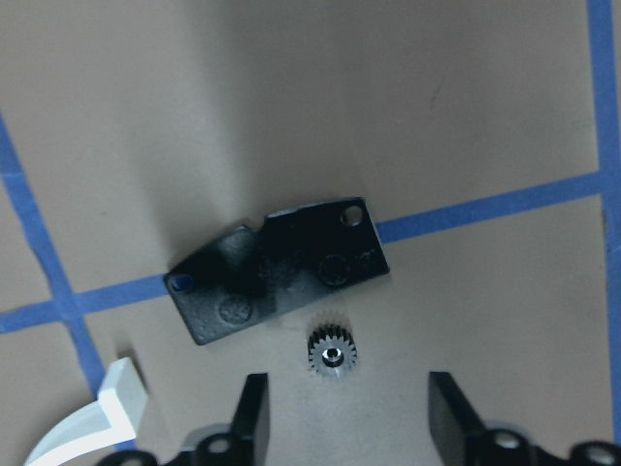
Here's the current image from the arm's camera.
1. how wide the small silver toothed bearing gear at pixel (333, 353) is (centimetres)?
approximately 2.1 cm
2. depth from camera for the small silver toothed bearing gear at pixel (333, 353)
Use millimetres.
approximately 201 mm
